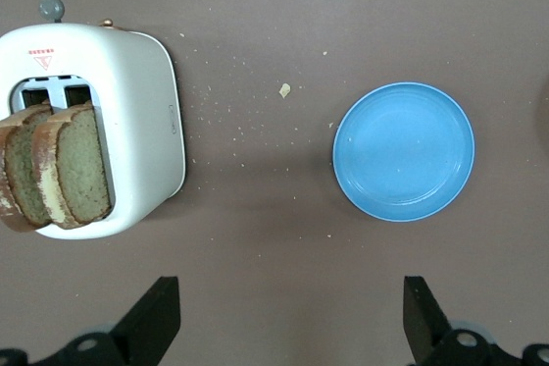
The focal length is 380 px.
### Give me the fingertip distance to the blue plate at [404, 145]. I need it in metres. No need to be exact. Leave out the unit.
0.41

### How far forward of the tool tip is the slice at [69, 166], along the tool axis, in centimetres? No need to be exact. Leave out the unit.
17

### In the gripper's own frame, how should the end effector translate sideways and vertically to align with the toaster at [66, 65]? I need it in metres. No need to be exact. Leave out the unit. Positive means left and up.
+0.23, +0.12

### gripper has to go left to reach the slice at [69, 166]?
yes

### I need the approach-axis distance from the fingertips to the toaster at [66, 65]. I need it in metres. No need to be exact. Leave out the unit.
0.21

